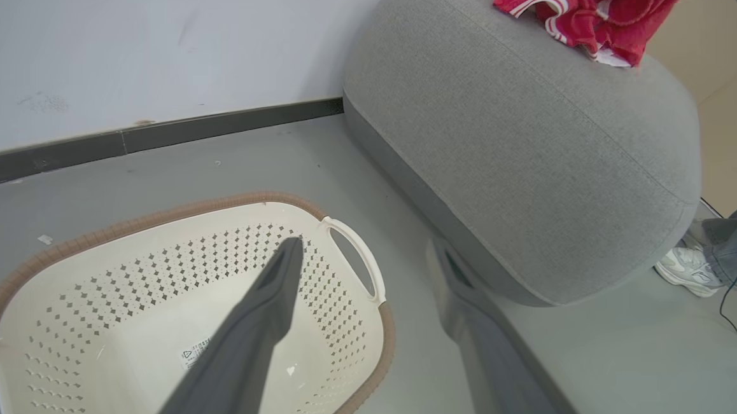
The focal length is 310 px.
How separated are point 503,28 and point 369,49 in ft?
0.690

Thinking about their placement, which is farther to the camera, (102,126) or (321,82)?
(321,82)

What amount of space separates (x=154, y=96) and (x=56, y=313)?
30.2cm

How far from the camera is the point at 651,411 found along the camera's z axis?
1.864 ft

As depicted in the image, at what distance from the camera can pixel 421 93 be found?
1.535 feet

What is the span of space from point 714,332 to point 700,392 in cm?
29.5

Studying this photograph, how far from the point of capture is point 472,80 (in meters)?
0.416

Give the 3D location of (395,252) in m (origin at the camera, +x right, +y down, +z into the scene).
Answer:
(0.048, 0.081, 0.552)

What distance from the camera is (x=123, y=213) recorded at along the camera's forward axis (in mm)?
412

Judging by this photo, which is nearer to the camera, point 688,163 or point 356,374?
point 356,374

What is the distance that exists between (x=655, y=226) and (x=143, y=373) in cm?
58.5

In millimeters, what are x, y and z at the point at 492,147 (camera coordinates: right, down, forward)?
(169, -80, 422)

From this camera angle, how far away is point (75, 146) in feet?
1.331

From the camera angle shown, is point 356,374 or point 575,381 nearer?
point 356,374

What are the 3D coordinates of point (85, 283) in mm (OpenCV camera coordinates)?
(-247, 67, 267)

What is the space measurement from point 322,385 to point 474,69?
17.18 inches

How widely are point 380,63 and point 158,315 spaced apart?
466 mm

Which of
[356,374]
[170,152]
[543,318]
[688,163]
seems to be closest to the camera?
[356,374]

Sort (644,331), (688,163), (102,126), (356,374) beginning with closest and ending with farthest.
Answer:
(356,374)
(688,163)
(102,126)
(644,331)

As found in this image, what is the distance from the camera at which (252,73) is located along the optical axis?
0.501 m

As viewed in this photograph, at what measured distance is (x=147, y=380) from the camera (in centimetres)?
31.9

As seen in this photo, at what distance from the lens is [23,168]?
14.93 inches

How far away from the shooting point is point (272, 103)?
583 mm
